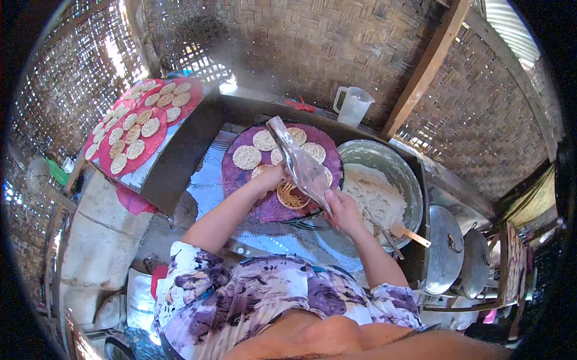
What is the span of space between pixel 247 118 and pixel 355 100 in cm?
50.7

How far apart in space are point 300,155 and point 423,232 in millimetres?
517

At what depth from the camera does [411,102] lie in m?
0.536

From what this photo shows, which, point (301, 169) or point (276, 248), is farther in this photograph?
point (276, 248)

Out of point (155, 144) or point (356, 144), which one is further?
point (356, 144)

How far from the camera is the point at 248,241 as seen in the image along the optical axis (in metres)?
0.612

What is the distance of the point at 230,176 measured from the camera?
0.486 meters

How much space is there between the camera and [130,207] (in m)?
0.588

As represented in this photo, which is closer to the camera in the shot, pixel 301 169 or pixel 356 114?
pixel 301 169

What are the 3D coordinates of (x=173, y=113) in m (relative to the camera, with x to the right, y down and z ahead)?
(-0.412, -0.243, 0.538)

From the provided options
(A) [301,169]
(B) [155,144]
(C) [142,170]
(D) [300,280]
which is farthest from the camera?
(B) [155,144]

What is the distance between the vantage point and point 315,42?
0.546 meters

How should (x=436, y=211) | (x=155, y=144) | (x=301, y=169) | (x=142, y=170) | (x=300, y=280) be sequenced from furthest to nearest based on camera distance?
(x=436, y=211) → (x=155, y=144) → (x=142, y=170) → (x=301, y=169) → (x=300, y=280)

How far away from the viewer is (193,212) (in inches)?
25.07

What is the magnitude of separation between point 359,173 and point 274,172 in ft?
1.571

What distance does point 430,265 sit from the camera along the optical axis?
53.5cm

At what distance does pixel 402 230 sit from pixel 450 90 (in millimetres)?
610

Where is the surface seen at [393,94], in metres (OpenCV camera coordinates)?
(0.431, -0.360, 0.612)

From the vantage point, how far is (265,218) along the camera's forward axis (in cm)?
44.2

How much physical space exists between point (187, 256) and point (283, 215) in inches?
9.94

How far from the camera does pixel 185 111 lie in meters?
0.555

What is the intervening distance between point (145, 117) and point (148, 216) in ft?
3.659

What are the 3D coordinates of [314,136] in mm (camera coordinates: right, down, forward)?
(85, -148, 597)
